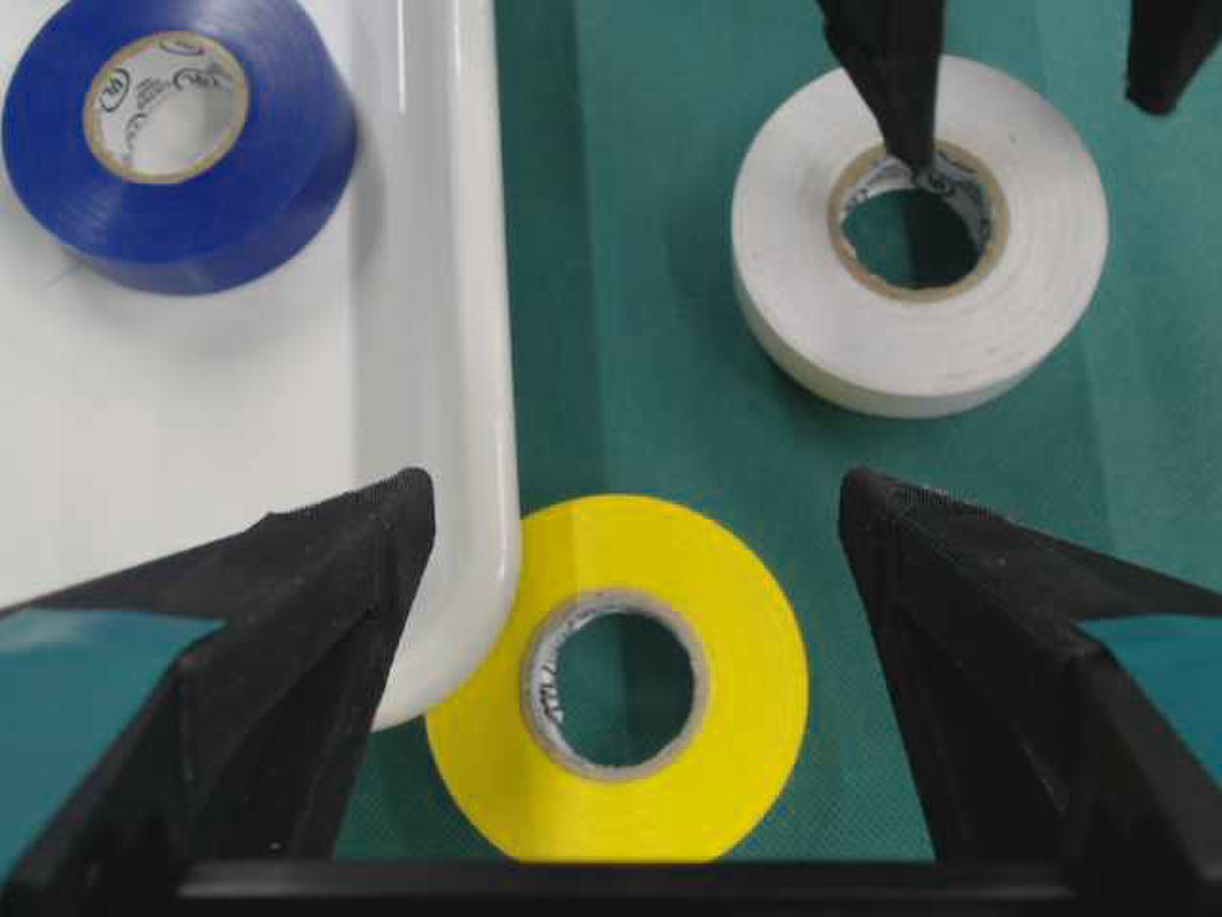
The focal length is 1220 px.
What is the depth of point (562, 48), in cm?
28.7
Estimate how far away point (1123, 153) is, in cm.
26.9
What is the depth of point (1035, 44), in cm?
27.7
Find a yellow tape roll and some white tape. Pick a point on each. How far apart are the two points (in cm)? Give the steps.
Yellow tape roll: at (545, 803), depth ~ 22.6 cm
White tape: at (871, 344), depth ~ 24.3 cm
Gap in the image plane ~ 10.8 cm
Depth gap = 24.3 - 22.6 = 1.7 cm
Distance = sqrt(gap in the image plane**2 + depth gap**2) = sqrt(10.8**2 + 1.7**2) = 10.9 cm
